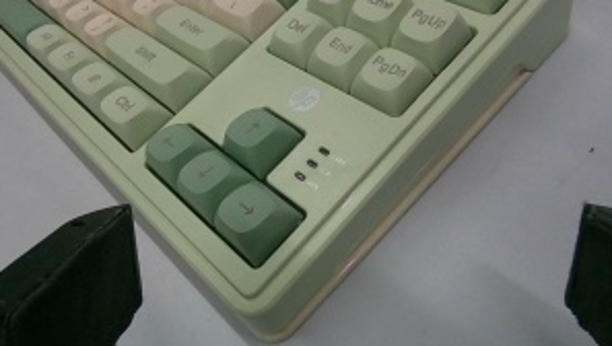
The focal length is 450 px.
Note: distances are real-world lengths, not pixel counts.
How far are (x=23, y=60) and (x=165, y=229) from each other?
0.12m

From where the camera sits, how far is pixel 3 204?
179mm

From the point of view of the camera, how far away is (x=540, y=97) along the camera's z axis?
150 millimetres

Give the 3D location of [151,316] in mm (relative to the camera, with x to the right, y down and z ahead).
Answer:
(-47, 44, 136)

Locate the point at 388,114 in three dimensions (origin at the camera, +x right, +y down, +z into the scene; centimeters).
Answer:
(2.3, -1.7, 12.7)

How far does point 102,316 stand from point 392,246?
8.2 centimetres

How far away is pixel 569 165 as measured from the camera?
0.13 metres

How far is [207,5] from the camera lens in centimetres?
17.3

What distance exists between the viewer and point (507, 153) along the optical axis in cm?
14.0

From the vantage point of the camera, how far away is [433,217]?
0.439ft

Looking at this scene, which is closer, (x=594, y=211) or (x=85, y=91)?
(x=594, y=211)

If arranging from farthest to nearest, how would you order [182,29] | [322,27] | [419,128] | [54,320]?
[182,29] → [322,27] → [419,128] → [54,320]

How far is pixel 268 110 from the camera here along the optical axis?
0.465 ft

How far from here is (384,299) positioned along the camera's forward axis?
12.3 cm

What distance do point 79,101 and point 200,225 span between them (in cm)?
8.4

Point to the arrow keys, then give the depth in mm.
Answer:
[225, 176], 124 mm

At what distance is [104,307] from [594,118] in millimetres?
147

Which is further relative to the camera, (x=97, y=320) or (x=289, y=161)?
(x=289, y=161)
